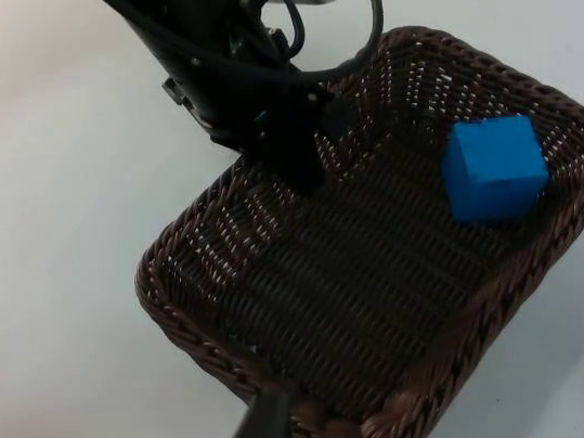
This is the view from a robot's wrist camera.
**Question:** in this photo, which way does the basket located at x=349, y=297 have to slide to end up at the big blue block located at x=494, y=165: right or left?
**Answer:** Right

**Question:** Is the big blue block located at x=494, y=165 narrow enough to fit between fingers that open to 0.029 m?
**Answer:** No

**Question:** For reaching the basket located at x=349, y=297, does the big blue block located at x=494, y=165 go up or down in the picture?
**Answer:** Down

